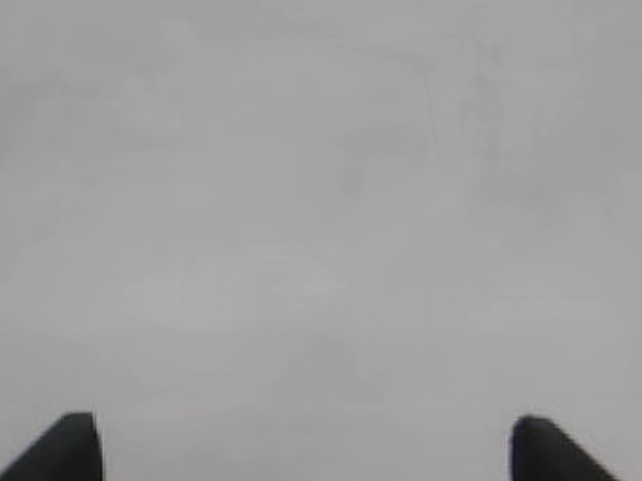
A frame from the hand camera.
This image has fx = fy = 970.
The spot at pixel (17,336) nearer to the lens than the spot at pixel (377,163)?
[1] No
[2] Yes
2
Say the depth of the spot at pixel (326,430).
[1] 17.6 centimeters
[2] 37.3 centimeters
2
Depth of the spot at pixel (506,353) from the viewer?
[1] 11.5 centimeters
[2] 6.2 centimeters
[3] 21.4 centimeters
[4] 39.7 centimeters
4
